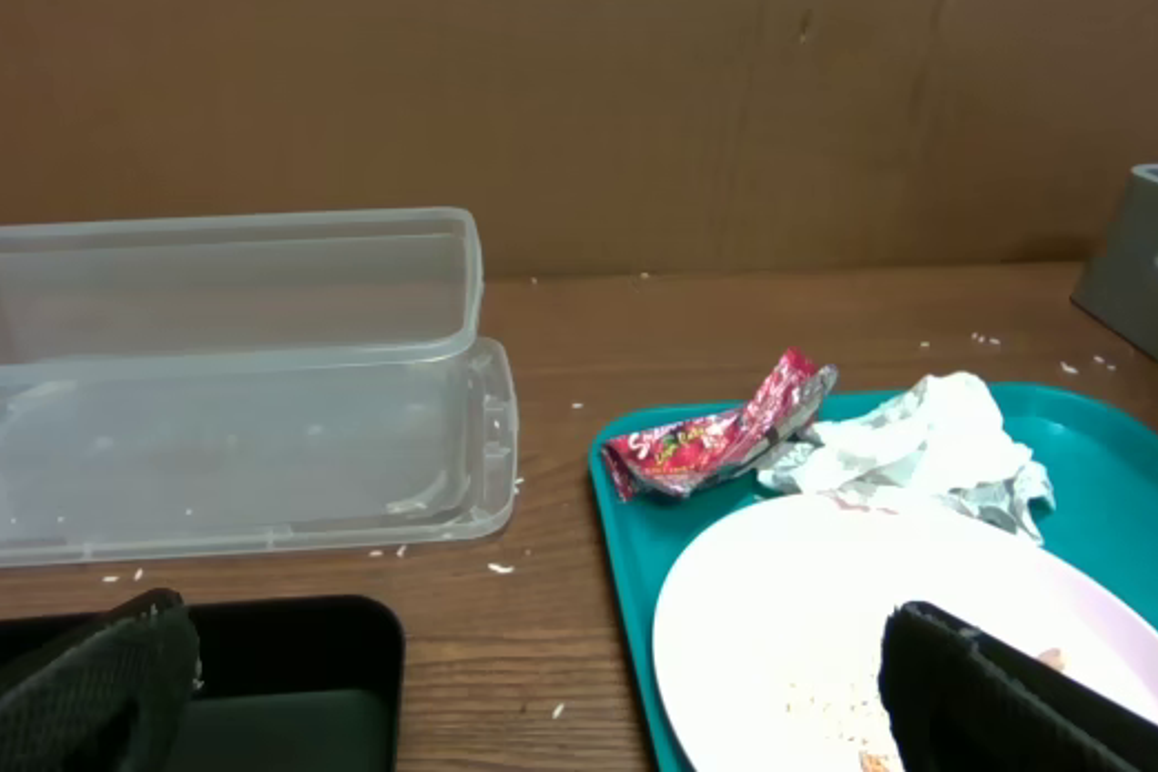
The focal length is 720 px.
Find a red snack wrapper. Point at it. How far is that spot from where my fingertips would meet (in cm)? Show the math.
Where the fingertips would meet: pixel (533, 630), depth ≈ 9.5 cm
Red snack wrapper: pixel (679, 458), depth ≈ 36.3 cm
Forward = object depth - fingertip depth = 36.3 - 9.5 = 26.8 cm
Right of the fingertips ≈ 7.1 cm
Down from the fingertips ≈ 0.8 cm
Distance = sqrt(forward^2 + right^2 + down^2) = sqrt(26.8^2 + 7.1^2 + 0.8^2) = 27.7 cm
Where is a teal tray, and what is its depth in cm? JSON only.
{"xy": [1148, 526], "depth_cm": 34.5}
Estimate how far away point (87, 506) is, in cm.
35.8
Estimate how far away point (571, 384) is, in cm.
46.6
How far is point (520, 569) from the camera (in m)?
0.329
